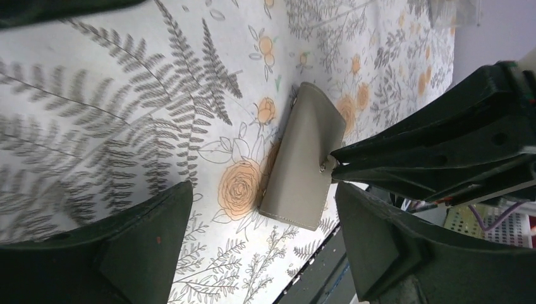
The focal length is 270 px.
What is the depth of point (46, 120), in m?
0.10
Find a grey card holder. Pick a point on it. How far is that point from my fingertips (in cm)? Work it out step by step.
Where the fingertips would meet: pixel (265, 189), depth ≈ 14.9 cm
Grey card holder: pixel (292, 202), depth ≈ 20.5 cm
Forward = object depth − fingertip depth = 20.5 − 14.9 = 5.6 cm
Right of the fingertips ≈ 2.0 cm
Down from the fingertips ≈ 1.7 cm
Distance = √(forward² + right² + down²) = √(5.6² + 2.0² + 1.7²) = 6.2 cm
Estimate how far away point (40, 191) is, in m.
0.11
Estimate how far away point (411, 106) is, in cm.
43.0
